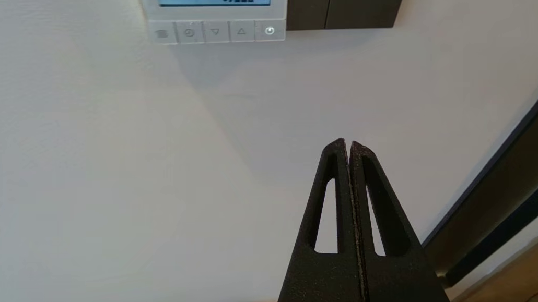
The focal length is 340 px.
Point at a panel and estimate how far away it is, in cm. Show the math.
Location: (215, 13)
Opposite edges: (142, 7), (287, 7)
Span in pixels = 287 - 142 = 145 px
True span ≈ 8.4 cm
Depth = focal length * true span / span in pixels = 340 * 8.4 / 145 = 19.7 cm
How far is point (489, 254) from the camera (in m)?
0.87
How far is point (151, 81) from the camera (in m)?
0.23
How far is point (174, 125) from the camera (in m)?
0.26
